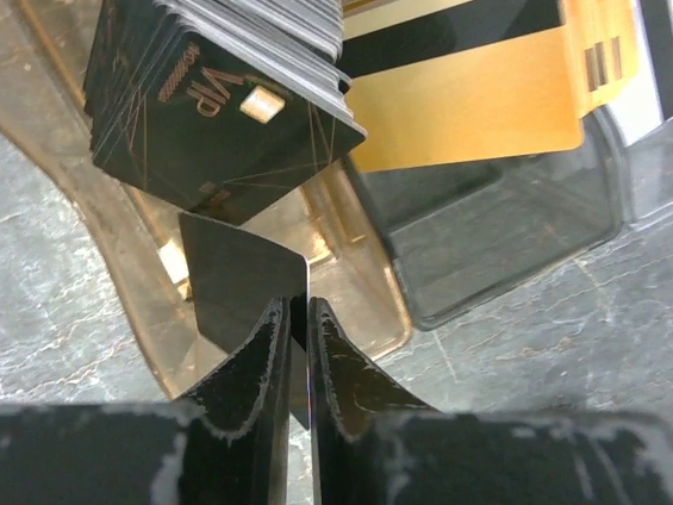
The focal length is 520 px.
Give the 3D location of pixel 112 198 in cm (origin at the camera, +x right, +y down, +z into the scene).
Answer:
(-8.6, -2.1, 19.1)

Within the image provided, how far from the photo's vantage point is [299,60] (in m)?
0.127

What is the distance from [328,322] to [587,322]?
0.219 meters

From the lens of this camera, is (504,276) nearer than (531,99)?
No

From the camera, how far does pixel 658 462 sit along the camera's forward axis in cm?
3.3

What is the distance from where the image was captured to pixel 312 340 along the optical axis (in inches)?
4.32

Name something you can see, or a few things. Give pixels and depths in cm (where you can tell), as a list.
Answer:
- white-silver card (668,41): 20.3 cm
- clear card stand (31,160)

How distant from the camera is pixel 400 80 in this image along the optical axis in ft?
0.521

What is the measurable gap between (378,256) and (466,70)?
0.102 metres

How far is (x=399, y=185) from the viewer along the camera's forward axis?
224 millimetres

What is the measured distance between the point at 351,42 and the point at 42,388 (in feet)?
0.621

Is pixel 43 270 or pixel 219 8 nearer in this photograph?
pixel 219 8

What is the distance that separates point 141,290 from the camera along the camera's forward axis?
0.209m

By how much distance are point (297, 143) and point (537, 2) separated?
0.237ft

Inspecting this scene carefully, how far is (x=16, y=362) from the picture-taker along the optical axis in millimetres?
206

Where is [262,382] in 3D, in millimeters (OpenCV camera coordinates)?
(-12, 22, 86)

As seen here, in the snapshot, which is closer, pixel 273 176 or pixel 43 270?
pixel 273 176

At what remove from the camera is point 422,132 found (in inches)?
6.51
